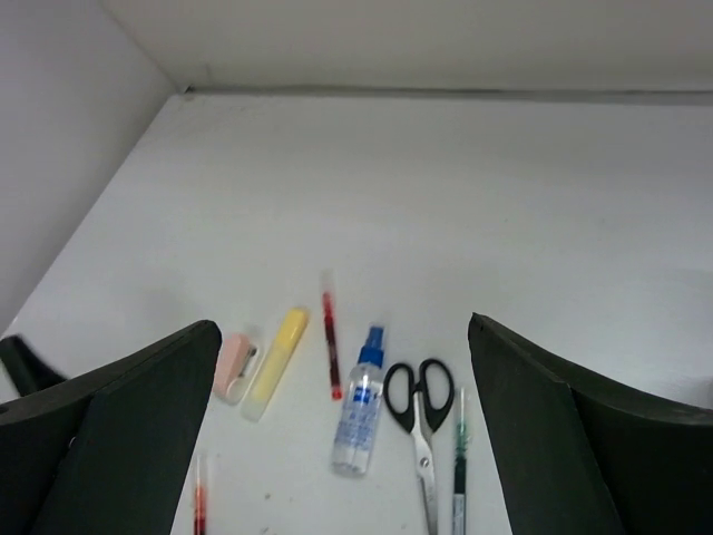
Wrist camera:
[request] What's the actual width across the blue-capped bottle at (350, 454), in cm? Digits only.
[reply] 3.1
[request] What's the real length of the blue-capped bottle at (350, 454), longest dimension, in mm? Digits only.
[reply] 134
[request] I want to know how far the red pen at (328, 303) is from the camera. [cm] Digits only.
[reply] 46.7
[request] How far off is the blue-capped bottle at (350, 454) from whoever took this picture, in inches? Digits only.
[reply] 14.3
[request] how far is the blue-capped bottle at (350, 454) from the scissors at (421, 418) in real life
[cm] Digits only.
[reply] 6.7
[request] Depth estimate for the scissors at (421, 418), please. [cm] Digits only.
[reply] 37.8
